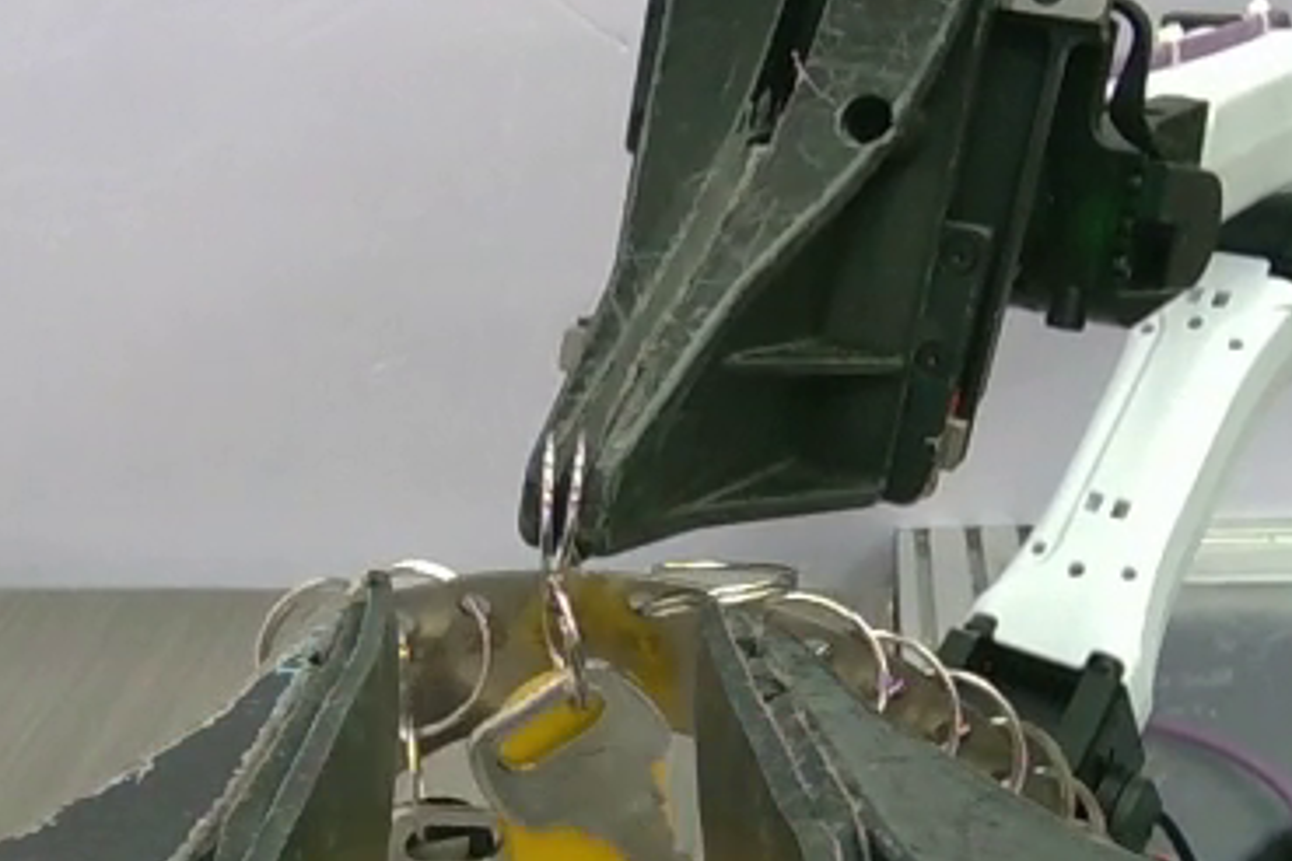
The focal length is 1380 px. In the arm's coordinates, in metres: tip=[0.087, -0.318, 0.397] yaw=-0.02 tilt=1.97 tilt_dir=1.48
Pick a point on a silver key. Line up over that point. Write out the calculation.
Silver key: at (593, 785)
Where the gripper would land: below the picture
Offset right in the picture ≈ 0.001 m
Offset up in the picture ≈ 0.011 m
Picture right, in the arm's axes = (cos(yaw), sin(yaw)) = (cos(-0.02), sin(-0.02)) = (1.000, -0.020)
Picture up, in the arm's axes = (-sin(yaw), cos(yaw)) = (0.020, 1.000)
Move = offset right · picture right + offset up · picture up = 0.001 · (1.000, -0.020) + 0.011 · (0.020, 1.000) = (0.001, 0.011) m
Goal = tip + move = (0.087, -0.318) + (0.001, 0.011) = (0.088, -0.307) m
Length of the move = √(0.001² + 0.011²) = 0.011 m
Lined up before the move (within 0.02 m)? 0.011 < 0.02, so yes
